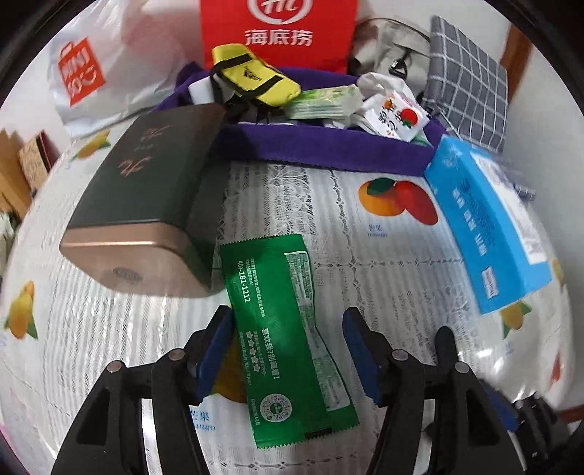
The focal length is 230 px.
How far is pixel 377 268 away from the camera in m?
0.14

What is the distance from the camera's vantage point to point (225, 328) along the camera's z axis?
3.99 inches

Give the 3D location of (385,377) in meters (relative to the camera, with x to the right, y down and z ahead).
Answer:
(0.035, 0.044, 0.066)

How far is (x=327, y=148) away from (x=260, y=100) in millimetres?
88

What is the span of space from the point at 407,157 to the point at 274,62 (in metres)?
0.25

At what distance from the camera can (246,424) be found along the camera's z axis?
0.09 metres

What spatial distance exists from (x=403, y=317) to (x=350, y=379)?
53 millimetres

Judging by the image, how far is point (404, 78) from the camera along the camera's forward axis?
25.0 cm

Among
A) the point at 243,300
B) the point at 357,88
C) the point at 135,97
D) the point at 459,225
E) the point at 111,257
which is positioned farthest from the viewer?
the point at 135,97

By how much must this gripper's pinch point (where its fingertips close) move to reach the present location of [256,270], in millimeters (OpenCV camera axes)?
(-19, -25, 4)

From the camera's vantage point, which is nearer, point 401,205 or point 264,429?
point 264,429

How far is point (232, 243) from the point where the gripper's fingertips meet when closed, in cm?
5.7

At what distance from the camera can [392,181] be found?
0.616 ft

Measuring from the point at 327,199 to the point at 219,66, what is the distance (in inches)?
6.78

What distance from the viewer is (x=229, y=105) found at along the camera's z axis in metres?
0.19

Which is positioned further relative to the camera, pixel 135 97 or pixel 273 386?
pixel 135 97

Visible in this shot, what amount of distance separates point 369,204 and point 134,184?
0.536 feet

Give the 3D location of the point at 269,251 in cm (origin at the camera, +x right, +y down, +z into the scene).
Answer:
(-1.2, -0.2, 14.2)

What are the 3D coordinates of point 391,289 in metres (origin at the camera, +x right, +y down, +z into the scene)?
(0.069, 0.024, 0.137)

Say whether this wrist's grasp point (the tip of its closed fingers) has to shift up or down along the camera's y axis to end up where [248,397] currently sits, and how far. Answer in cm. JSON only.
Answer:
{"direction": "down", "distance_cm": 4.0}

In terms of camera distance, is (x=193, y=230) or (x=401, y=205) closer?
(x=193, y=230)

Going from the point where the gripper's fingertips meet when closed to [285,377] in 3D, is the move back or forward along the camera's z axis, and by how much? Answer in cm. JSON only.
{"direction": "back", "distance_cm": 2.5}

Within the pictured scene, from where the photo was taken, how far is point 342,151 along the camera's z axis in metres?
0.17

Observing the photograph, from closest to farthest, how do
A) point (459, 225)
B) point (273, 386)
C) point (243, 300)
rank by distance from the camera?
1. point (273, 386)
2. point (243, 300)
3. point (459, 225)

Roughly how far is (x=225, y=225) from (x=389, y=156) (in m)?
0.15

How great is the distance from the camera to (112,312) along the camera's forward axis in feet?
0.37

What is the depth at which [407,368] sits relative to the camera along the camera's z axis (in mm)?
64
